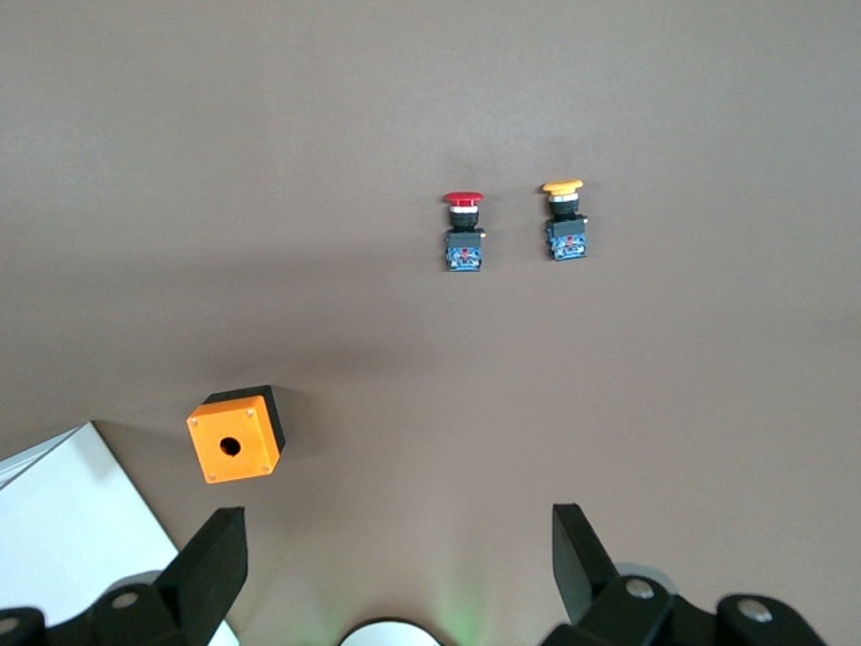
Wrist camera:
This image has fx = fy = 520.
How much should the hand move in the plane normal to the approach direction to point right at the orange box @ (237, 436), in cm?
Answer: Move 18.8 cm to the left and 9.8 cm down.
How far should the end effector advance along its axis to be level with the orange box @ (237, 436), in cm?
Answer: 36.4 cm in the pointing direction.
